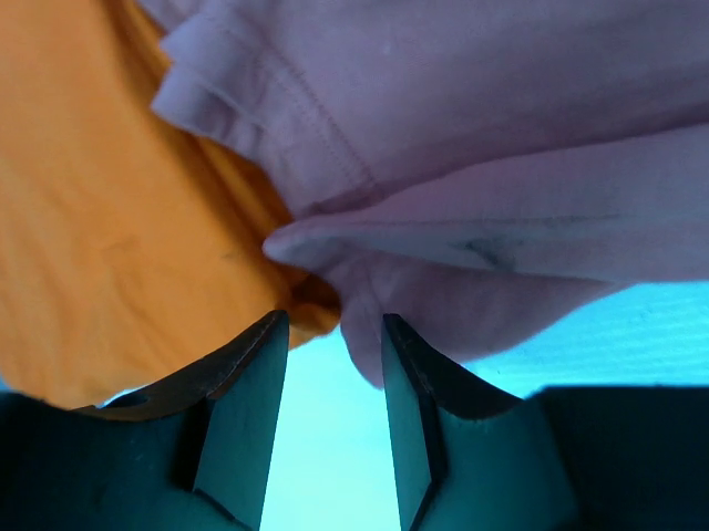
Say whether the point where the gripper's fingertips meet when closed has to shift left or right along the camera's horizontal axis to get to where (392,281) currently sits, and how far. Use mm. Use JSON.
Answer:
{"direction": "right", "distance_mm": 20}

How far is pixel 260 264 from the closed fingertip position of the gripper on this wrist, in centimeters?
3.1

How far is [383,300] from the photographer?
0.494 feet

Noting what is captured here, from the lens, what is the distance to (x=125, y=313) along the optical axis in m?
0.199

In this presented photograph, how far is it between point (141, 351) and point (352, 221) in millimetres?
135

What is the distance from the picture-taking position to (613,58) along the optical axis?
4.07 inches

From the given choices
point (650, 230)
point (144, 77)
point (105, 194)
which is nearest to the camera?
point (650, 230)

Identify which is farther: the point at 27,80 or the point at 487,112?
the point at 27,80

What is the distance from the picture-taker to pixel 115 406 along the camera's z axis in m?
0.071

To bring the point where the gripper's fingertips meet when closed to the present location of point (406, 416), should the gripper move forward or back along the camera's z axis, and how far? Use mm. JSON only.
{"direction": "back", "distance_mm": 52}

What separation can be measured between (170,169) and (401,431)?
0.337ft

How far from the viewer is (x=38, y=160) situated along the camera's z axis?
0.169 meters

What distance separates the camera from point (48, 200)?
0.604 ft

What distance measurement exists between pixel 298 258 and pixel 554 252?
0.259 ft

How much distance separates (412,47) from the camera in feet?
0.384

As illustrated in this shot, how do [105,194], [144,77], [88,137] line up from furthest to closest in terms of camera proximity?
[105,194]
[88,137]
[144,77]

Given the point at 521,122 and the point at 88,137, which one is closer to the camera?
the point at 521,122

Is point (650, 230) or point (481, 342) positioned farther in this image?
point (481, 342)

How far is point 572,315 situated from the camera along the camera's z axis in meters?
0.144

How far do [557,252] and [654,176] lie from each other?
0.091ft

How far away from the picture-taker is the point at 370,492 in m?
0.252

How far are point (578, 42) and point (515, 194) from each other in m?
0.039

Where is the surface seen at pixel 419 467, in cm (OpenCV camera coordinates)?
(1.3, 3.7, 8.2)

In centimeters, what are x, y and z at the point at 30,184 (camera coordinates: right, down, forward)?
(-13.5, -3.7, 18.0)

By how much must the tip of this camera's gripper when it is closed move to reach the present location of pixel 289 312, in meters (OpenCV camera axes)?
(-0.015, -0.003, 0.001)

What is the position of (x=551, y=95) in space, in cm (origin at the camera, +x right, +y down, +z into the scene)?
(5.3, -4.7, 11.3)

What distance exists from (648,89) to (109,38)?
5.66 inches
